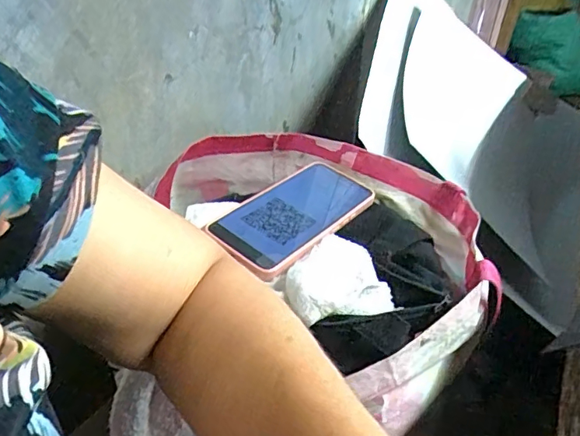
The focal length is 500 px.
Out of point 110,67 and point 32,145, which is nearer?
point 32,145

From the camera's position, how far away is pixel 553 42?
8.250 ft

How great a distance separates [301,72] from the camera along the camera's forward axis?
0.886m

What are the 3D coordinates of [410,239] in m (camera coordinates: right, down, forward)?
(0.106, 0.019, 0.441)

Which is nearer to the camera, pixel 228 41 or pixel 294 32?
pixel 228 41

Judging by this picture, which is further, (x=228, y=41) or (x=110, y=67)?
(x=228, y=41)

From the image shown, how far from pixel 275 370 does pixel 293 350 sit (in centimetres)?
1.6

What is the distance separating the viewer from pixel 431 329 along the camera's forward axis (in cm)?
37.0

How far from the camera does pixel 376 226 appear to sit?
0.461 meters

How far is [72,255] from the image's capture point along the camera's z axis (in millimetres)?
217

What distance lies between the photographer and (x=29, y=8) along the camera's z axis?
44.1cm

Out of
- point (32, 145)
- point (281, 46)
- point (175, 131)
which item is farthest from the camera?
point (281, 46)

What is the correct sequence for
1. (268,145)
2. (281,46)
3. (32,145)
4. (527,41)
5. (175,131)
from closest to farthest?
(32,145)
(268,145)
(175,131)
(281,46)
(527,41)

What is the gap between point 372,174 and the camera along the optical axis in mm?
557

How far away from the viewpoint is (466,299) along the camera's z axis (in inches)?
15.12

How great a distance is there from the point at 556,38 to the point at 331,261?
2598 mm

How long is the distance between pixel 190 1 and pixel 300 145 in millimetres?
237

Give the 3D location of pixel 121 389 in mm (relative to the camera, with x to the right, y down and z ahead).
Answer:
(-130, 132, 387)

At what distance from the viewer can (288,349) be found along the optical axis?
0.228 m

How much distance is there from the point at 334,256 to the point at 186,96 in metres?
0.336

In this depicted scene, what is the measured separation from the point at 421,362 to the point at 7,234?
292 millimetres

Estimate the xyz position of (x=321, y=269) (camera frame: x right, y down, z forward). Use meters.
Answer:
(0.025, 0.042, 0.404)

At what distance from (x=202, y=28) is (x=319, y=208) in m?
0.326
